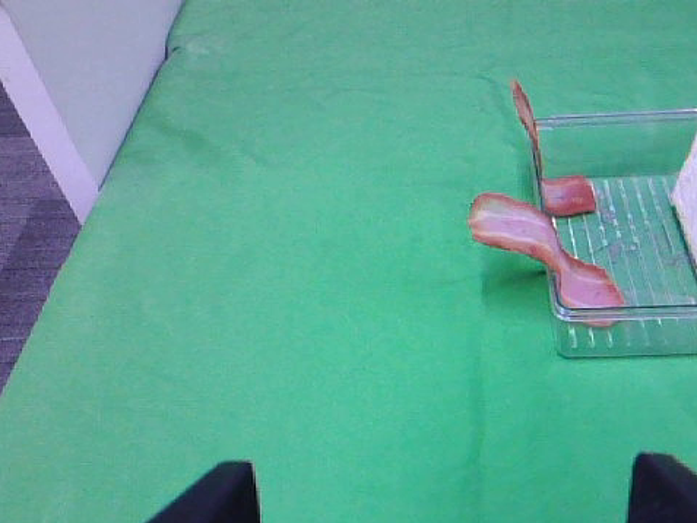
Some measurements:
1. Which image direction, left or right, takes a centred tool toward the bacon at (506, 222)?
A: right
B: left
A: right
2. Panning which way, right or left, would bring the bacon through the centre of the view before it exits?
A: left
B: right
B: right
